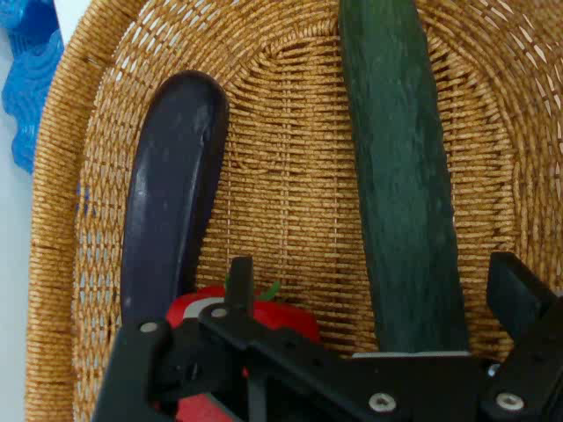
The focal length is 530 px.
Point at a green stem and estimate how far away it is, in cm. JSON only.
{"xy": [271, 291], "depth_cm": 27.1}
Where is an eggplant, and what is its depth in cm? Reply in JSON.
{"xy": [171, 192], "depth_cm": 25.9}
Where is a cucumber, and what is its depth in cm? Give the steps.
Location: (401, 176)
Edges: (358, 181), (448, 170)
Size in pixels = √((448 - 358)² + (181 - 170)²) = 91 px
Actual size ≈ 3.6 cm
Depth = focal length · actual size / size in pixels = 530 · 3.6 / 91 = 21.0 cm
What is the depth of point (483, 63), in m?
0.24
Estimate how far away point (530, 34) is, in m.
0.22
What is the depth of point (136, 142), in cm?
28.7
